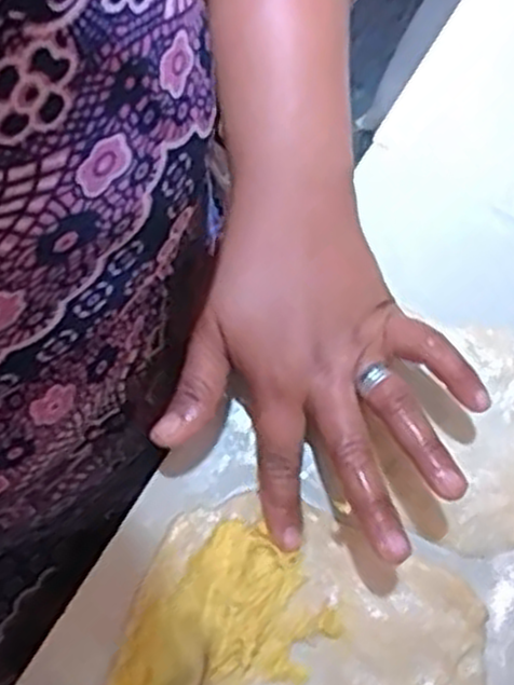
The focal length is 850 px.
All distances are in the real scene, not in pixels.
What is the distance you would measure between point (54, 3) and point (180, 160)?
63mm

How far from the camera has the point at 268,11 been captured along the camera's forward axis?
14.67 inches

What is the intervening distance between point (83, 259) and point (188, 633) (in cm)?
18.4

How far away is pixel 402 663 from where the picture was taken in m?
0.37

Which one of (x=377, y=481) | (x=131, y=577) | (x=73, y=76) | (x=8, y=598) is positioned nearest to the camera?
(x=73, y=76)

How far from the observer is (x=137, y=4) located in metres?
0.26

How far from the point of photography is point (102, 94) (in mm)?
248

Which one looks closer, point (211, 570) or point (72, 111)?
point (72, 111)

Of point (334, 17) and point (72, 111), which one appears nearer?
point (72, 111)

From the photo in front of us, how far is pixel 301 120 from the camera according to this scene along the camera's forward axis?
37.2cm

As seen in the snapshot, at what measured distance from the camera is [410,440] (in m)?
0.35

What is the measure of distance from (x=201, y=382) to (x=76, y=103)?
155 millimetres

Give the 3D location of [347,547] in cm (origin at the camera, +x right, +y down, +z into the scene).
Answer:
(4.2, 9.6, 38.9)

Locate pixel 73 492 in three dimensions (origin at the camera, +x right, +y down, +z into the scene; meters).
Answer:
(-0.094, 0.078, 0.445)

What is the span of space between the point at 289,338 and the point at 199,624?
133 mm

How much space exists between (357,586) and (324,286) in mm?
139

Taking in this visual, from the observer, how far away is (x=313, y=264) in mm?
368

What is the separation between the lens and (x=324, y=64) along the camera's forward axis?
37.7cm

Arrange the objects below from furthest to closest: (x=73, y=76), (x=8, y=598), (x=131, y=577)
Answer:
(x=8, y=598), (x=131, y=577), (x=73, y=76)

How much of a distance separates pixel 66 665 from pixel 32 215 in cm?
22.3

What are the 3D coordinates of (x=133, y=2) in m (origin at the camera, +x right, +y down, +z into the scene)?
(-0.035, -0.098, 0.253)

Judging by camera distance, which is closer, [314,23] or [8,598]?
[314,23]

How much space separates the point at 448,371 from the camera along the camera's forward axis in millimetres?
364
